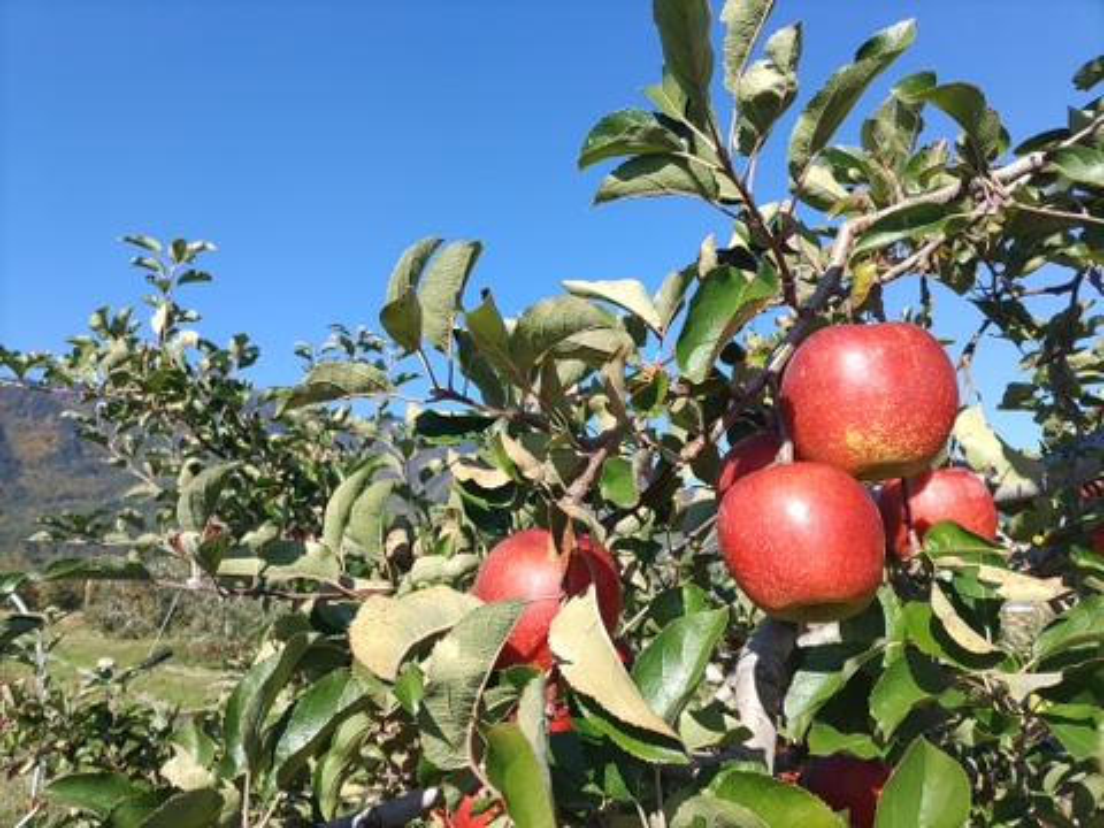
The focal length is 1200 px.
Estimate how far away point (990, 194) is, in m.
0.646
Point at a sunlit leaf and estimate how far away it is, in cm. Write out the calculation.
Position in the image: (842, 95)
Opposite edges: (790, 175), (905, 21)
Span in the image = sqrt((905 - 790)^2 + (175 - 21)^2) = 192 px
Actual span ≈ 9.3 cm
Distance from the camera = focal length * actual span / span in the image = 1200 * 9.3 / 192 = 58.1 cm
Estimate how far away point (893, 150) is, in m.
0.726
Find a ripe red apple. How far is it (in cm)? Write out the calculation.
Position in the image: (870, 399)
Opposite edges: (780, 399), (957, 401)
Span in the image = sqrt((957 - 780)^2 + (401 - 399)^2) = 177 px
Actual span ≈ 8.9 cm
Distance from the camera = focal length * actual span / span in the image = 1200 * 8.9 / 177 = 60.3 cm
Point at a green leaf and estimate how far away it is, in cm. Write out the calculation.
Position in the image: (463, 681)
Opposite edges: (431, 762), (495, 601)
Span in the image = sqrt((495 - 431)^2 + (762 - 601)^2) = 173 px
Actual span ≈ 7.3 cm
Distance from the camera = focal length * actual span / span in the image = 1200 * 7.3 / 173 = 50.6 cm
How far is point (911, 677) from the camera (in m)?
0.578
